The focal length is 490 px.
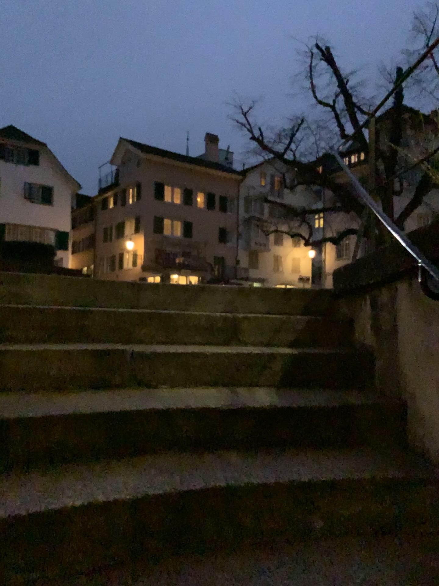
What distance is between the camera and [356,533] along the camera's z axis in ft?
4.85

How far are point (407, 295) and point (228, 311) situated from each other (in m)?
1.02

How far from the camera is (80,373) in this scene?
6.14ft

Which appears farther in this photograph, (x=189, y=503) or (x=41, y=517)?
(x=189, y=503)

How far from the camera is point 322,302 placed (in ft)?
9.38

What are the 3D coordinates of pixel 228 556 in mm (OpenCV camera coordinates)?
(28, 758, 1380)

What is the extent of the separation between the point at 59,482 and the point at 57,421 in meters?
0.21

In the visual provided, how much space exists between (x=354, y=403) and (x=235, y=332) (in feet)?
2.39

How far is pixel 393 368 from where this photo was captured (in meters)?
2.03

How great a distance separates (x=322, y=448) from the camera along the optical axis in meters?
1.83

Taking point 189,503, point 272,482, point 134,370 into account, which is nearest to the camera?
point 189,503

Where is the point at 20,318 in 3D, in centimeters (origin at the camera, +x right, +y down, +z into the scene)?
(-84, 13, 207)

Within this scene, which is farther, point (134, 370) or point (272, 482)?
point (134, 370)

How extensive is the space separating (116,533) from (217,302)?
5.18 feet

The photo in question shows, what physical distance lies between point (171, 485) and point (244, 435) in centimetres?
46

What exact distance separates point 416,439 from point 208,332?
1054 millimetres

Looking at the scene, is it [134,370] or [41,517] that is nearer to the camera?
[41,517]

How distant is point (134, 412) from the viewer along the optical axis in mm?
1663

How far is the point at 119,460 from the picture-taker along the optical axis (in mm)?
1636

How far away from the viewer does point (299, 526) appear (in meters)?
1.47

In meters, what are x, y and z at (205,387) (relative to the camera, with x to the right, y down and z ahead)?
(-0.05, 0.41, 2.00)

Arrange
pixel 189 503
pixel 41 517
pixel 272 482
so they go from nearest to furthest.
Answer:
1. pixel 41 517
2. pixel 189 503
3. pixel 272 482

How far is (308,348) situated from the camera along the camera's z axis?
2.42 m
